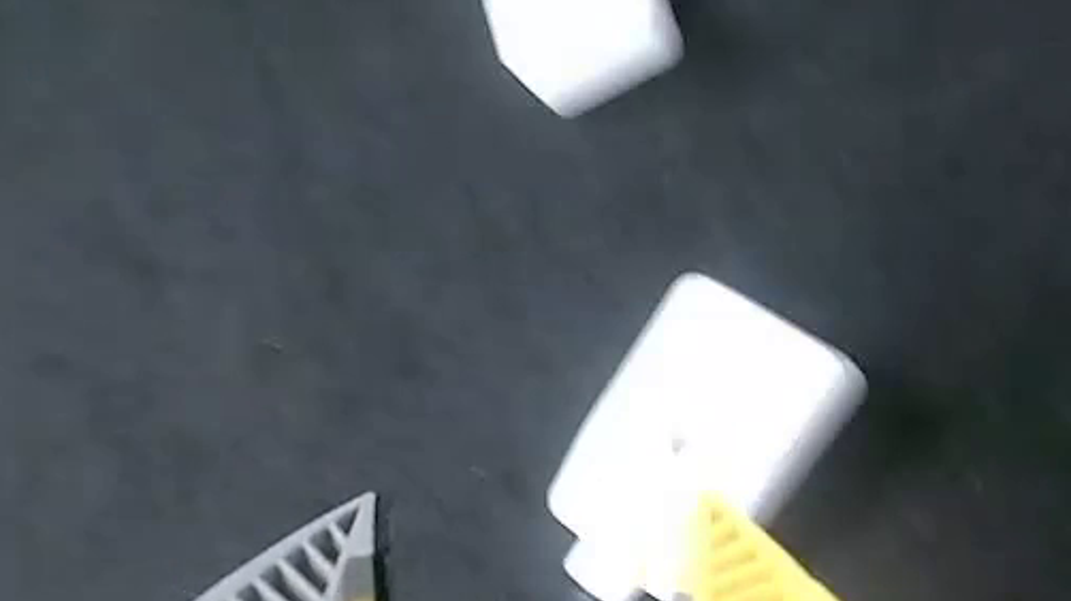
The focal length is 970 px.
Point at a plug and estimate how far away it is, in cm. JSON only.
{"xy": [726, 399], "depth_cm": 15.6}
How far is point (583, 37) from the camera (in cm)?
18.7
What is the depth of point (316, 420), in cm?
22.7
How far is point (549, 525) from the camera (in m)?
0.192
